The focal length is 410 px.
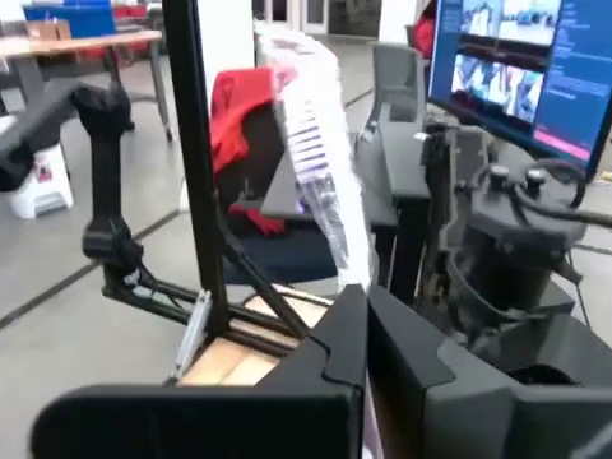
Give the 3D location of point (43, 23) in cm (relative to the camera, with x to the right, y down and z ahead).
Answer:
(-178.1, -140.3, 288.3)

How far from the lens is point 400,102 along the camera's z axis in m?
2.61

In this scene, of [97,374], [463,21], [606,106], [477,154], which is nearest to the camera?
[477,154]

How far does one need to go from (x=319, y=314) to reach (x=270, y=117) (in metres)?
0.98

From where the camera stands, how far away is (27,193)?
8.716 ft

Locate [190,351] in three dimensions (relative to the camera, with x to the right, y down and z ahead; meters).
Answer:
(-0.197, 0.209, 0.718)

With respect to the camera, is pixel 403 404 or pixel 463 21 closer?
pixel 403 404

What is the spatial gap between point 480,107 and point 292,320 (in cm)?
79.1

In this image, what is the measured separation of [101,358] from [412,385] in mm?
1998

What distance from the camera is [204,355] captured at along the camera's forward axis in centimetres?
74.0

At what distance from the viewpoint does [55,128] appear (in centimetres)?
58.5

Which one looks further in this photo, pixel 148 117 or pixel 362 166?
pixel 148 117

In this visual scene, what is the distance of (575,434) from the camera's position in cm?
3.3

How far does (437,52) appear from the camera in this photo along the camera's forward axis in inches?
50.01

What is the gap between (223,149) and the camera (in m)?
1.54

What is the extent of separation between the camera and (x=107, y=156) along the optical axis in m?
0.72

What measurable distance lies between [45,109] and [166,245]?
200.7 centimetres
